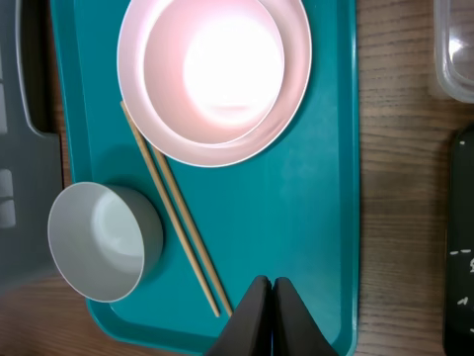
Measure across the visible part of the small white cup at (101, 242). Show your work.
Real size: about 11.9 cm
Endpoints: (48, 235), (161, 251)
Size in the image = sqrt((161 - 48)^2 + (251 - 235)^2) = 114 px
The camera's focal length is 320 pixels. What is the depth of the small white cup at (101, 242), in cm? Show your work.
Depth = focal length * real size / size in the image = 320 * 11.9 / 114 = 33.4 cm
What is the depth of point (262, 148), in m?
0.272
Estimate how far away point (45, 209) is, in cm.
36.0
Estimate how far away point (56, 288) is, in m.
0.404
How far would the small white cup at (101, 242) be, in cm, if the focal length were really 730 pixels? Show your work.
Depth = focal length * real size / size in the image = 730 * 11.9 / 114 = 76.2 cm
